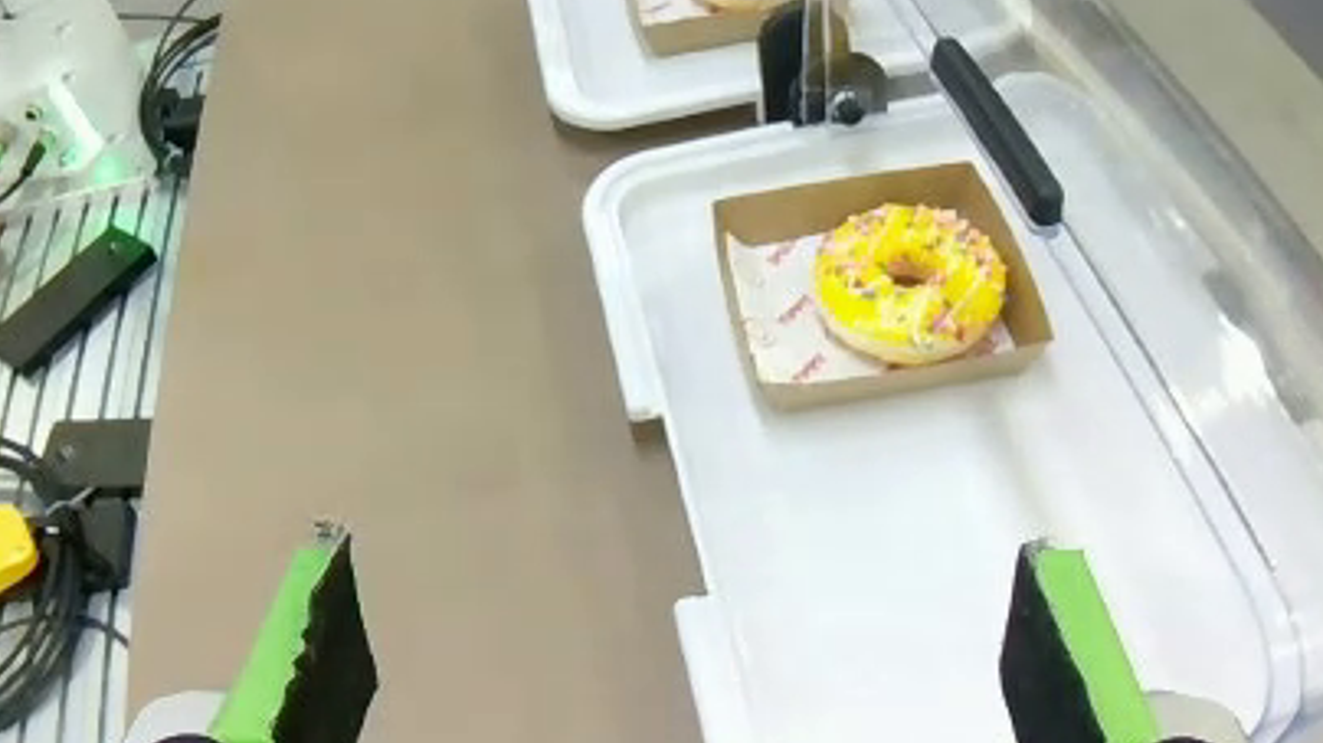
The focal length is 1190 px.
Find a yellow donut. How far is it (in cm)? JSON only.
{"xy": [905, 276], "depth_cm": 57.1}
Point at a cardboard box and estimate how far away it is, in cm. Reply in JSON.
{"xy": [781, 217], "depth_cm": 62.1}
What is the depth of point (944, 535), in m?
0.489
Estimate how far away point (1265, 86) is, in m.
2.010
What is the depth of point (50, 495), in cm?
72.7
